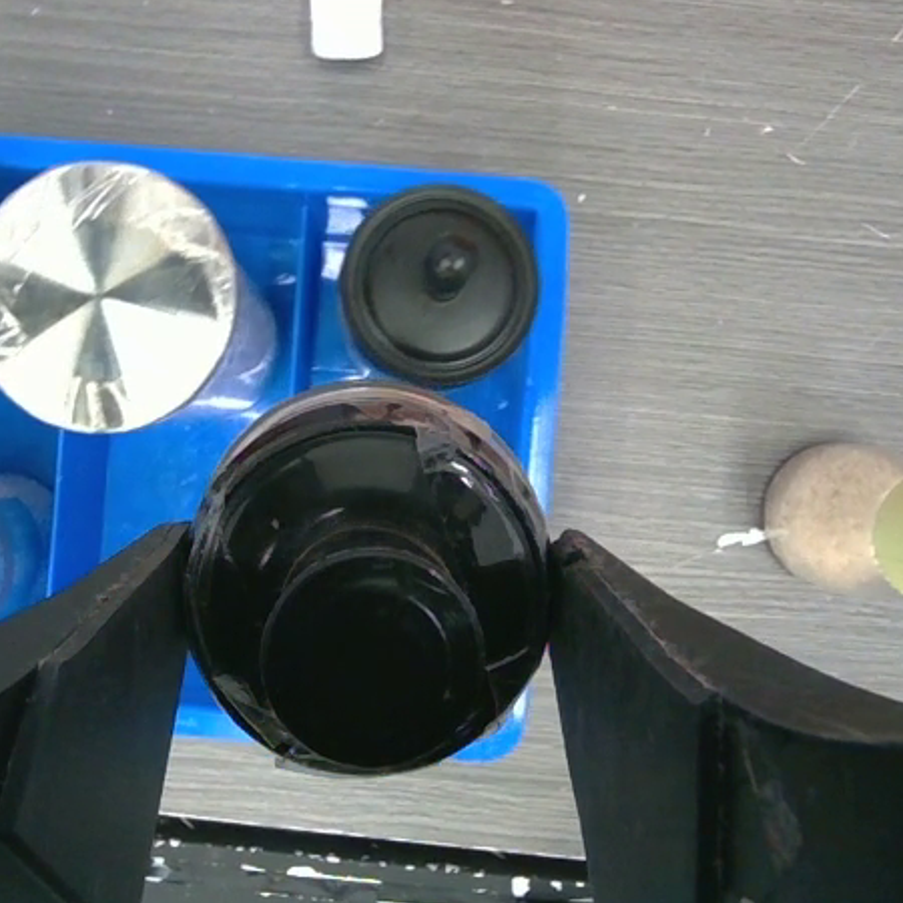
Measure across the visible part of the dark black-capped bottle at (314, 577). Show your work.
Actual size ≈ 5.4 cm
Edges: (185, 577), (546, 577)
Apparent size = 546 - 185 = 361 px
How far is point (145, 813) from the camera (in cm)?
12.0
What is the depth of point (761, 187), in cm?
37.9
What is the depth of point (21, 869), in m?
0.08
